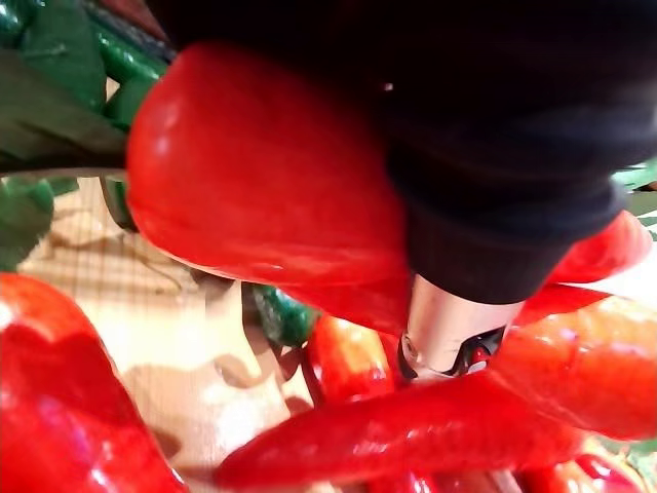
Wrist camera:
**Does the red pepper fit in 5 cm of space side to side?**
No.

